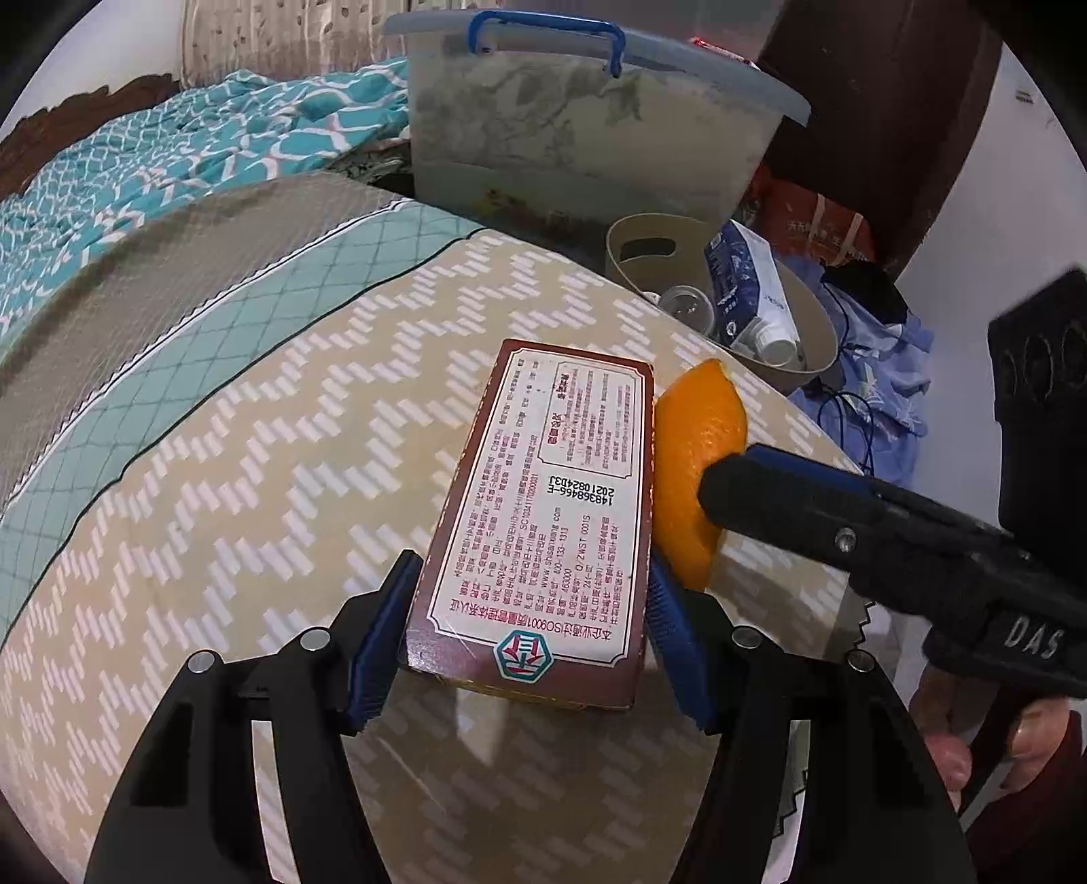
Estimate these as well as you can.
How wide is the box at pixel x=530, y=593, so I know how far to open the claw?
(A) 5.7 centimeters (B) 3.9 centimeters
A
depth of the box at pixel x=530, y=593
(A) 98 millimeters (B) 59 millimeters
A
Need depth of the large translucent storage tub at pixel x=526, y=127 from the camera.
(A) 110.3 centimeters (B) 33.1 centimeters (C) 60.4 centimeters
B
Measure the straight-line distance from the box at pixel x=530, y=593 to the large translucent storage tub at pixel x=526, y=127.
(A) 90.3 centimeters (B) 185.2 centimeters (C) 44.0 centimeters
C
